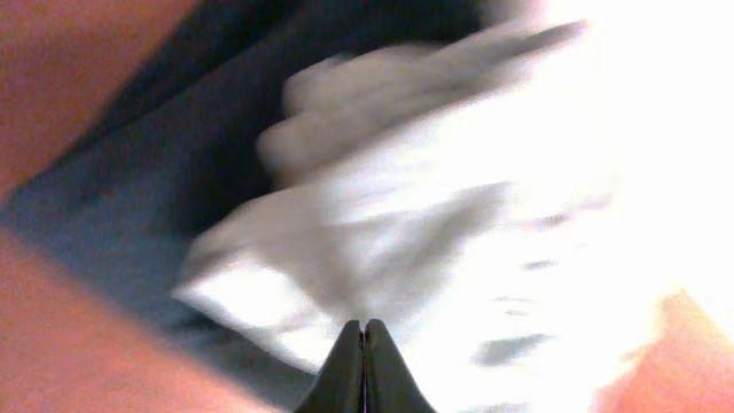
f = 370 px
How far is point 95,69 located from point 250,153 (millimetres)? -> ~66 millimetres
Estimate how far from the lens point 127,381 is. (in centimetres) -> ~17.5 centimetres
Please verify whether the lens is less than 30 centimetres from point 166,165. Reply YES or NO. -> YES
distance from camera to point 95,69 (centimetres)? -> ~14.5 centimetres
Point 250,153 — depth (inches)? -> ~6.4 inches
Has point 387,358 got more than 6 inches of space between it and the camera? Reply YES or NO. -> NO
